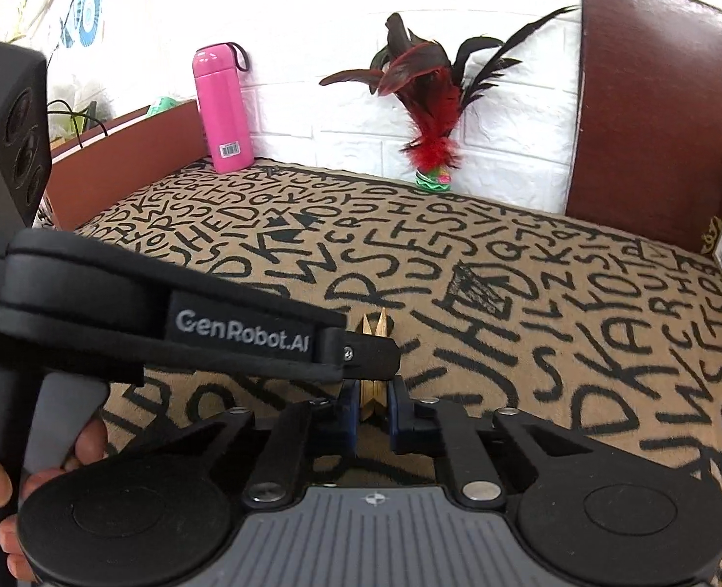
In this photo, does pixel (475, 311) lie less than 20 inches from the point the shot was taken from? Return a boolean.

true

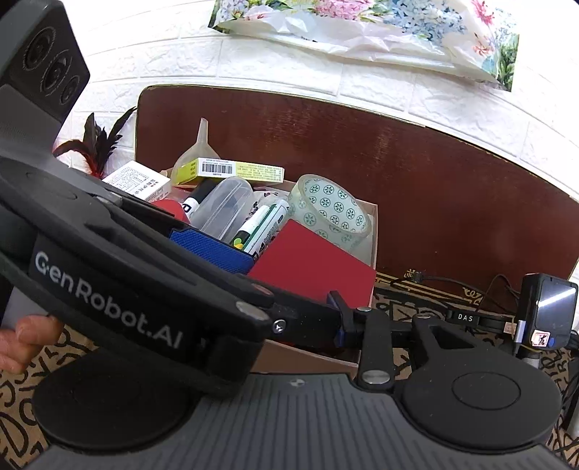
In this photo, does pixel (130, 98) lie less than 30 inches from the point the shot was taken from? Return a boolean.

true

